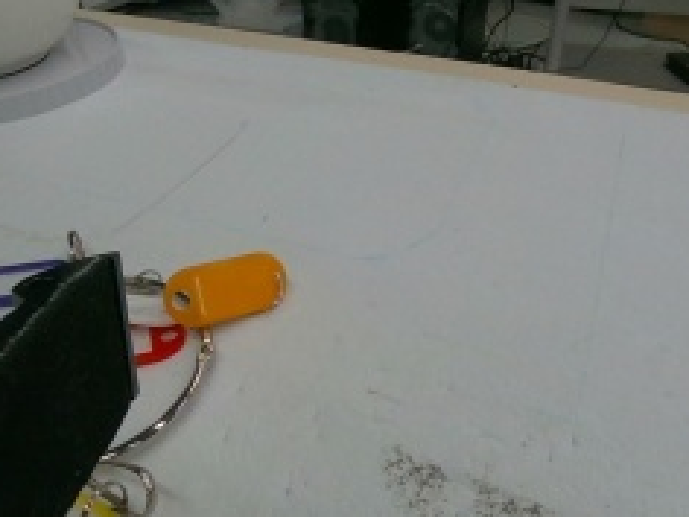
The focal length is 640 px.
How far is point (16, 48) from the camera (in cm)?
37.8
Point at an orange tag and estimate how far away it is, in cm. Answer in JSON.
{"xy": [220, 290], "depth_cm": 22.6}
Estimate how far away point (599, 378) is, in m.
0.21
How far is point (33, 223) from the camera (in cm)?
28.8
